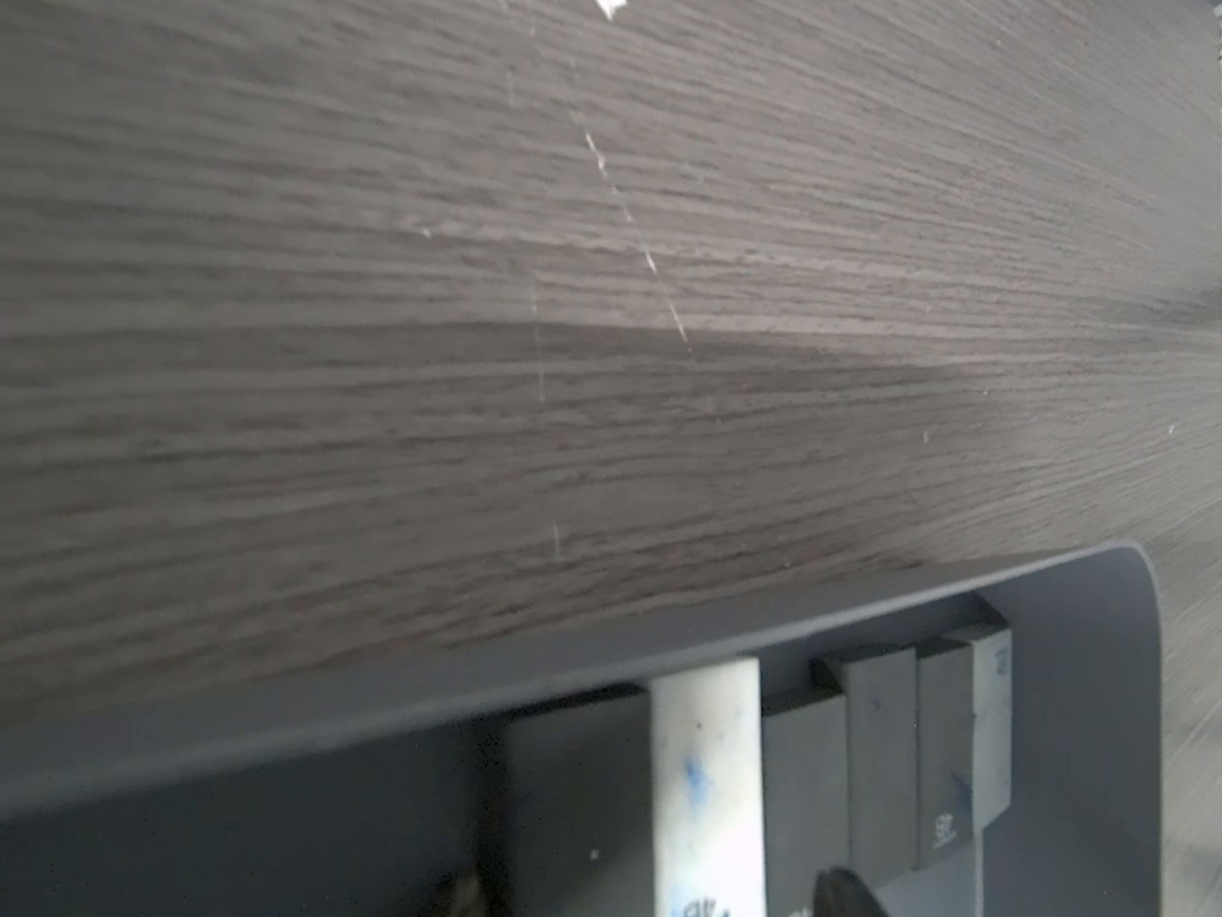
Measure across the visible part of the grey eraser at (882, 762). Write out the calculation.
Physical size ≈ 4.8 cm
Edges: (861, 647), (903, 872)
Apparent size = √((903 − 861)² + (872 − 647)²) = 229 px
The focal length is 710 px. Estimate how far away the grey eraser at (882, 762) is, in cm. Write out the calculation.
Depth = focal length × physical size ÷ apparent size = 710 × 4.8 ÷ 229 = 14.9 cm
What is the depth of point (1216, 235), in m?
0.375
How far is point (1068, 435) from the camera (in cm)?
23.9
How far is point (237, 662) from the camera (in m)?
0.080
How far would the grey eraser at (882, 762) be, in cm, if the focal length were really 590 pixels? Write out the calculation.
Depth = focal length × physical size ÷ apparent size = 590 × 4.8 ÷ 229 = 12.4 cm
